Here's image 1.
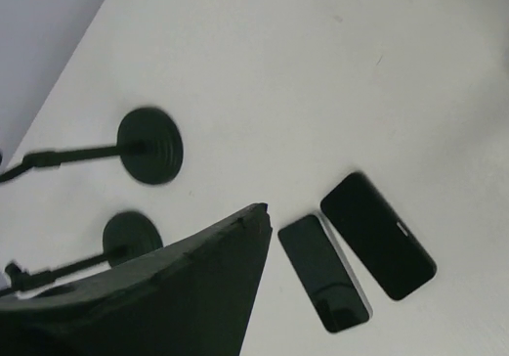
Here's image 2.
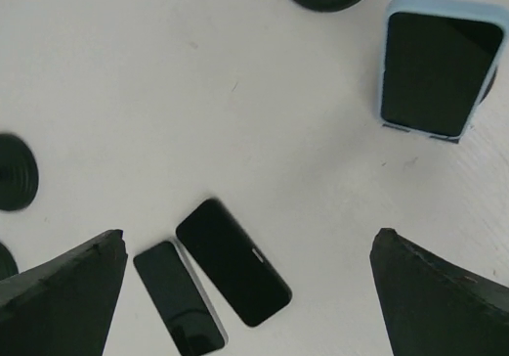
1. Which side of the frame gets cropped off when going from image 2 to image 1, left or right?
right
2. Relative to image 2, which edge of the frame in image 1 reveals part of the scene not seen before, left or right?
left
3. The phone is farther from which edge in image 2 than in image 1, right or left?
right
